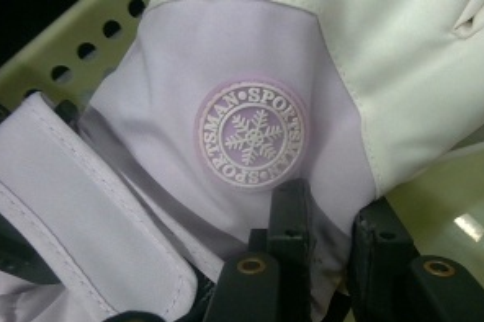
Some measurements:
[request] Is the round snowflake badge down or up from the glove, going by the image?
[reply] down
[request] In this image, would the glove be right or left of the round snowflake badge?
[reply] right
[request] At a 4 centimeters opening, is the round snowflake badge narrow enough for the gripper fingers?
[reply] Yes
